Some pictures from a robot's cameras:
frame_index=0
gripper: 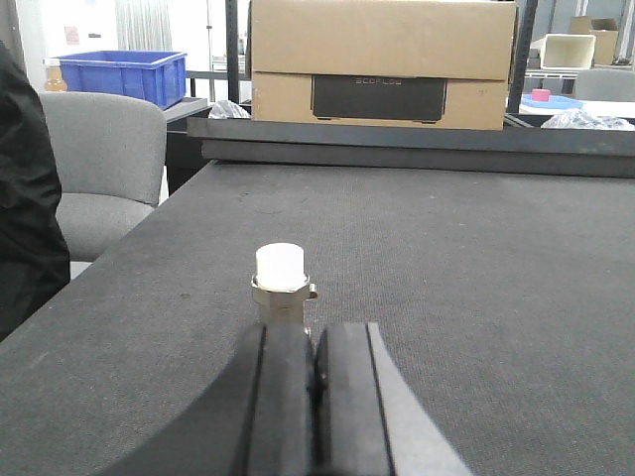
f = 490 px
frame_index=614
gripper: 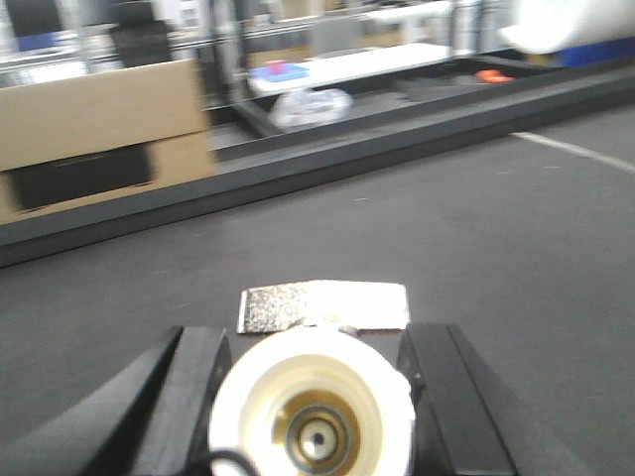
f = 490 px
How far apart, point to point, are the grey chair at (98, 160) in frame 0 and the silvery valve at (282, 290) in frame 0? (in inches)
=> 37.7 inches
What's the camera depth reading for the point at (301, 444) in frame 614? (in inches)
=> 3.9 inches
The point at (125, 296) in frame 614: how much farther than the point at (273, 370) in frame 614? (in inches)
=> 25.5 inches
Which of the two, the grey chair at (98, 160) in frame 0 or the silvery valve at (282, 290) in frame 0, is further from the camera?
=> the grey chair
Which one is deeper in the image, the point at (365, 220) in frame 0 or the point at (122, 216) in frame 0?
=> the point at (122, 216) in frame 0
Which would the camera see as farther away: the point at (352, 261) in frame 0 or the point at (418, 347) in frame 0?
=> the point at (352, 261) in frame 0
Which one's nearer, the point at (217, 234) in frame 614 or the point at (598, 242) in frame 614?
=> the point at (598, 242) in frame 614
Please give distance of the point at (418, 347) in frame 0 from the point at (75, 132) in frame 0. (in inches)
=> 40.0 inches
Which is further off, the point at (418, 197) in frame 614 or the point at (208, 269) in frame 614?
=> the point at (418, 197) in frame 614
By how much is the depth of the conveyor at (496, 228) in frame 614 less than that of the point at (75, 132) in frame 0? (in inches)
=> 12.9 inches
